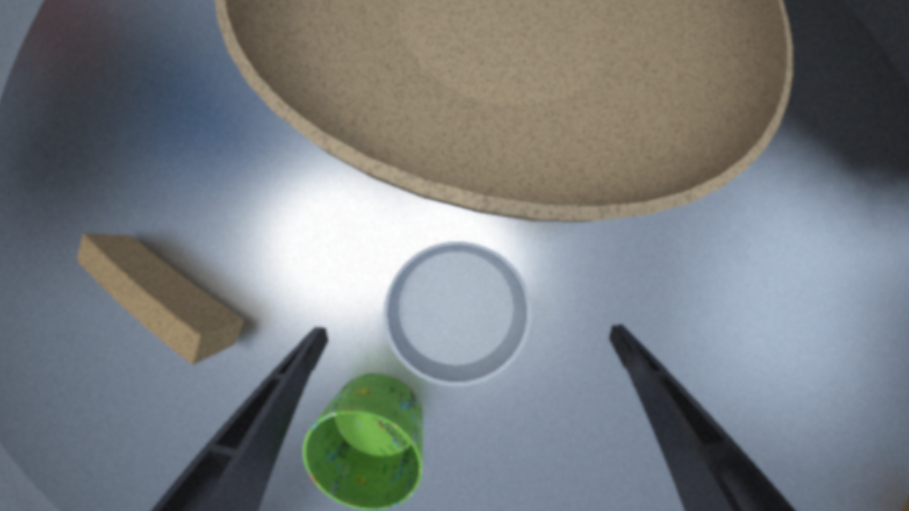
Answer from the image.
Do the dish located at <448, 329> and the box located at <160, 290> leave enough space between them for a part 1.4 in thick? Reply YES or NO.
YES
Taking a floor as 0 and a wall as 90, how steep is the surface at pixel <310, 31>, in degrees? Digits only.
46
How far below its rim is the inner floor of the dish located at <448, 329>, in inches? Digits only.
0.6
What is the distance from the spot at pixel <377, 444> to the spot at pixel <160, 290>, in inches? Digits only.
5.1
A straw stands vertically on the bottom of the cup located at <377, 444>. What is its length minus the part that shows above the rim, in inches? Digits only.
1.7
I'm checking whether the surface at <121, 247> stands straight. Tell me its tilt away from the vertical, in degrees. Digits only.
0
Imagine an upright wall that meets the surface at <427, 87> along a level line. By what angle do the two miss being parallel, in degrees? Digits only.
62
